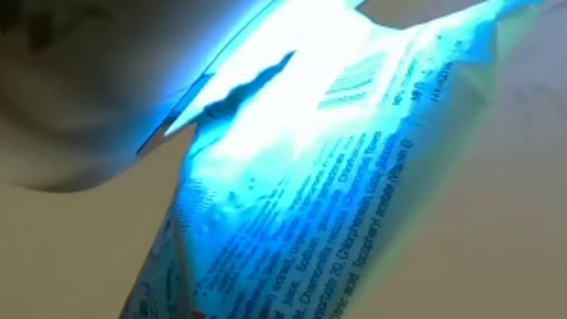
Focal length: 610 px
Question: I need to know: is the spot at pixel <432, 256> nearer the camera than the spot at pixel <145, 218> is? Write 1 for yes and 0 for no.
Answer: 1

Question: Check whether the distance from the camera to the spot at pixel <130, 246> is below 0.2 m. Write 1 for yes and 0 for no.
Answer: 0

Question: How far from the camera would you say the spot at pixel <85, 274> is? No need to be exact.
Answer: 0.44 m or so.

